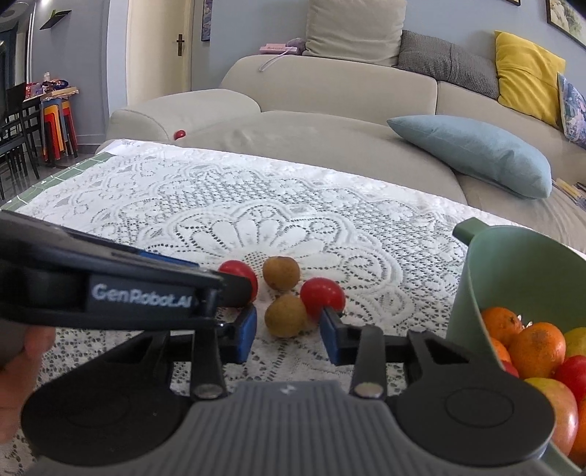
est. distance the blue cushion near 479,149 to the yellow fruit near 285,316 (m): 0.601
width of the yellow fruit near 285,316 in scene (m): 0.027
nearer the camera, the yellow fruit near 285,316 or the blue cushion near 479,149: yellow fruit
the green bowl camera distance (m): 0.159
